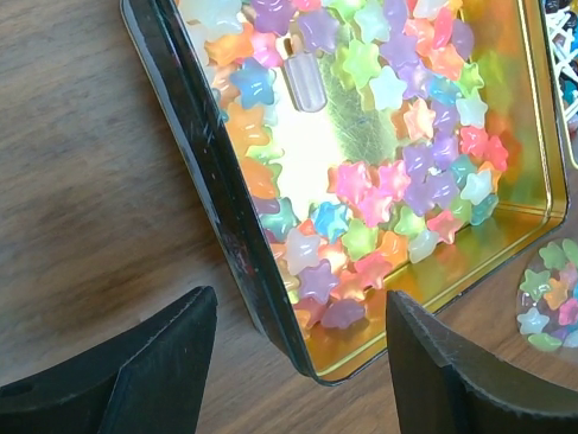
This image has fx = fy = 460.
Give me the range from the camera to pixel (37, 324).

About 182mm.

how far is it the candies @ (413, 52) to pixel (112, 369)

About 204mm.

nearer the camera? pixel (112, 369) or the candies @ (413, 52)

Pixel (112, 369).

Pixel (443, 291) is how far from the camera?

About 220mm.

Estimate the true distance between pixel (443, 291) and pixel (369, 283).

About 36mm.

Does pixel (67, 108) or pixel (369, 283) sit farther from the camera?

Pixel (369, 283).

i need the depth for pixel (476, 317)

About 294mm.

